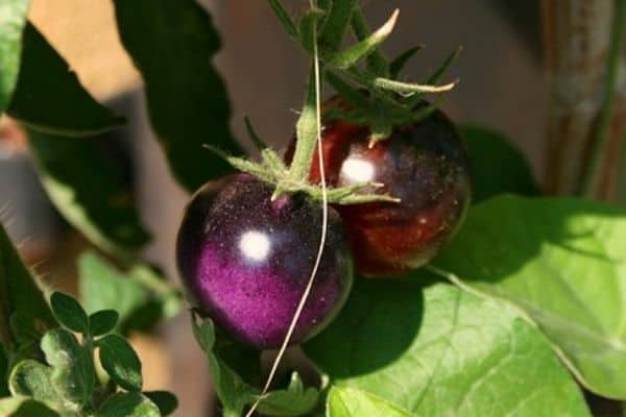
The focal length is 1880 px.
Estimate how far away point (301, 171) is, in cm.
31.2
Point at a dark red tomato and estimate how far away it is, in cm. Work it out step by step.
Location: (404, 178)
Edge pixels: (335, 99), (412, 268)
Apparent size = sqrt((412 - 335)^2 + (268 - 99)^2) = 186 px
Real size: about 3.2 cm
Depth = focal length * real size / apparent size = 1880 * 3.2 / 186 = 32.3 cm
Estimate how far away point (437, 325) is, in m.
0.349
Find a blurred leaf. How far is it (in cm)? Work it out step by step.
Location: (89, 192)
Edge pixels: (32, 131), (136, 249)
Apparent size = sqrt((136 - 32)^2 + (249 - 131)^2) = 157 px
Real size: about 3.7 cm
Depth = focal length * real size / apparent size = 1880 * 3.7 / 157 = 44.3 cm
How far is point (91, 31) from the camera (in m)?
0.595
